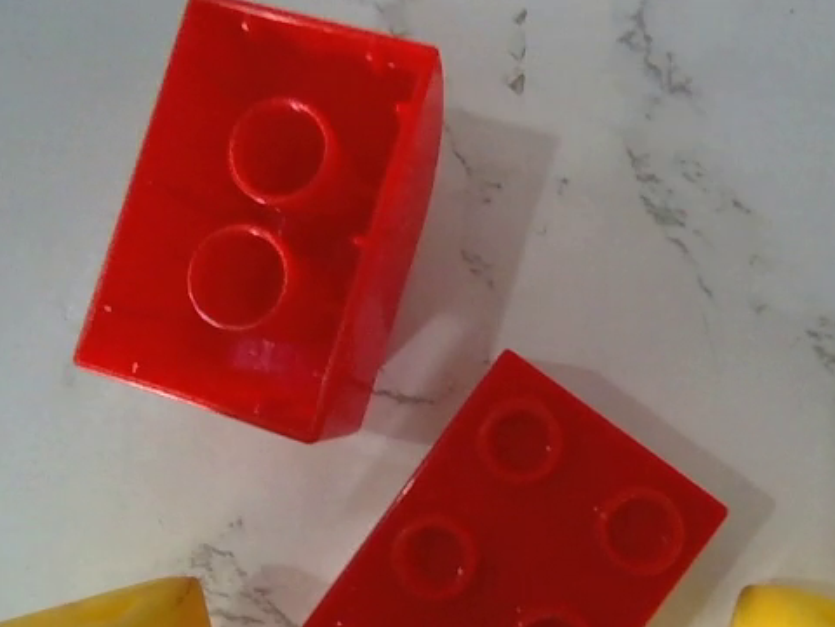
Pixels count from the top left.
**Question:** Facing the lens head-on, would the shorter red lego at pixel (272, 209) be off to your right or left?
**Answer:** right

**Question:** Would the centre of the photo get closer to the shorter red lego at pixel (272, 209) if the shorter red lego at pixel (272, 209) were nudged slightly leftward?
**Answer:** no

